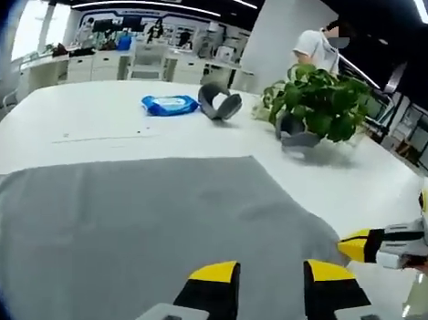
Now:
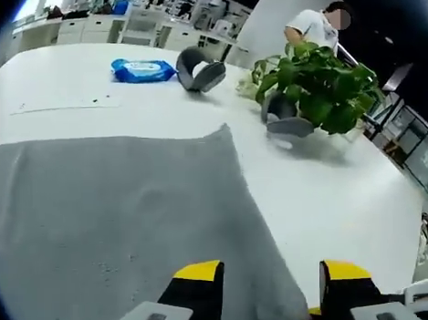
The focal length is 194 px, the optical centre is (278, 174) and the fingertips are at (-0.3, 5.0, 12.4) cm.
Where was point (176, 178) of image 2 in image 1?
[220, 184]
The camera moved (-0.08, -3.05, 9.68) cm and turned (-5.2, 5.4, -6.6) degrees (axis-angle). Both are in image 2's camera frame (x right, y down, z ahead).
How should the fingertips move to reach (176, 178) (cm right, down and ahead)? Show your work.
Same point in image 1: (220, 184)
Lens distortion: too large to triangulate
Depth ≈ 22.4 cm
Right of the camera ≈ -13.0 cm
Down from the camera ≈ 0.5 cm
From the fingertips = (right, down, depth) - fingertips = (-13.0, 0.5, 22.4) - (-0.3, 5.0, 12.4) = (-12.7, -4.5, 10.0) cm
Would closing now pinch that exact spot? no
